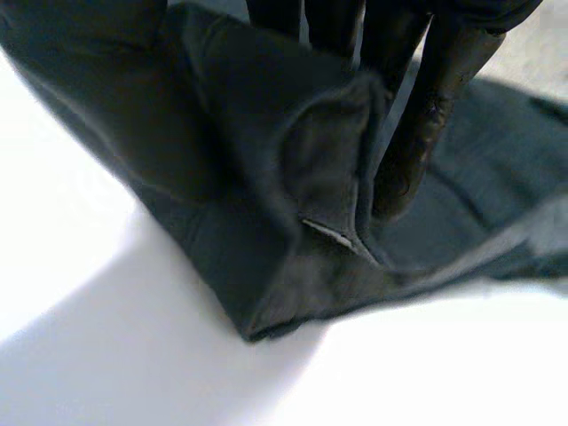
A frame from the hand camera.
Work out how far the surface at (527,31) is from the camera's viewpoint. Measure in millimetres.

544 mm

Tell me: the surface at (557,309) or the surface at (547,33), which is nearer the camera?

the surface at (557,309)

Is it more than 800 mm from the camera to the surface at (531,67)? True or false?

false

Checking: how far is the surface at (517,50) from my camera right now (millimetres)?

559 mm

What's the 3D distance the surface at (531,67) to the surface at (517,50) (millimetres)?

35 mm

